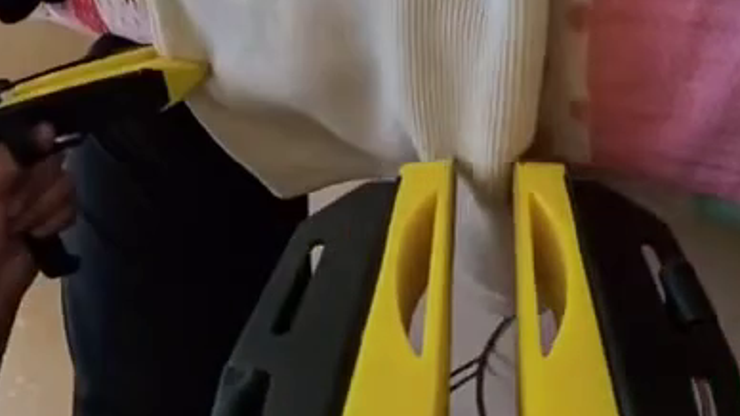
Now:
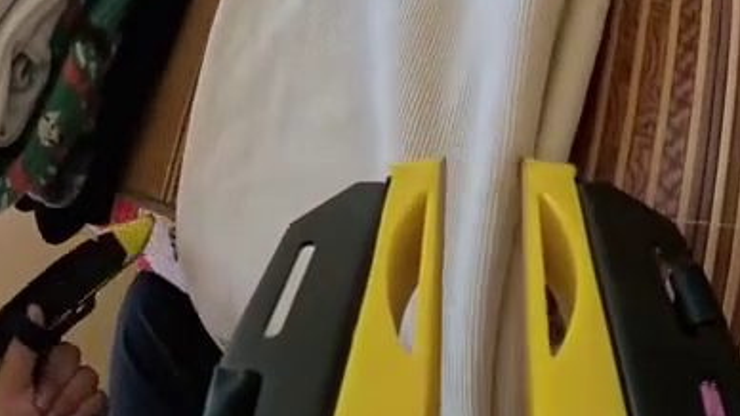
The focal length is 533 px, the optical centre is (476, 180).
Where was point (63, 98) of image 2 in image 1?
out of view
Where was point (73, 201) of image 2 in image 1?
out of view
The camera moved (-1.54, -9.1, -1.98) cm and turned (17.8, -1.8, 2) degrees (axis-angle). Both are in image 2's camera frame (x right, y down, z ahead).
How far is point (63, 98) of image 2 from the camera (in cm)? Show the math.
Same point in image 1: out of view, so can't triangulate
Depth by eye ~ 46.3 cm
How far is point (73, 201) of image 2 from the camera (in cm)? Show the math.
Same point in image 1: out of view, so can't triangulate
Depth by eye ~ 54.7 cm
